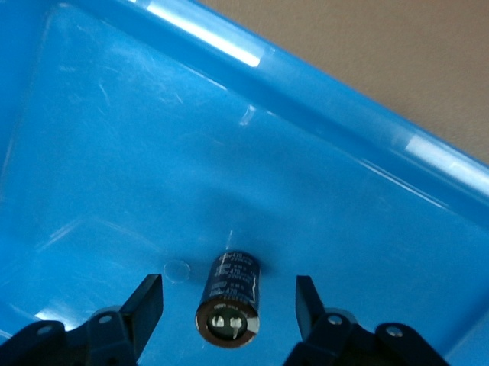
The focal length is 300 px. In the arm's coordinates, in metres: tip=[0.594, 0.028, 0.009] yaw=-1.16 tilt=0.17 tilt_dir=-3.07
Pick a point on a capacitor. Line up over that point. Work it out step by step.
Capacitor: at (229, 299)
Where the gripper would land: (228, 298)
Error right in the image ≈ 0.004 m
Error up in the image ≈ 0.018 m
Image right, in the arm's axes = (cos(yaw), sin(yaw)) = (cos(-1.16), sin(-1.16)) = (0.399, -0.917)
Image up, in the arm's axes = (-sin(yaw), cos(yaw)) = (0.917, 0.399)
Move = error right · image right + error up · image up = 0.004 · (0.399, -0.917) + 0.018 · (0.917, 0.399) = (0.018, 0.004) m
Goal = tip + move = (0.594, 0.028) + (0.018, 0.004) = (0.612, 0.032) m
Length of the move = √(0.018² + 0.004²) = 0.018 m
Already lined up (within 0.02 m)? 0.018 < 0.02, so yes
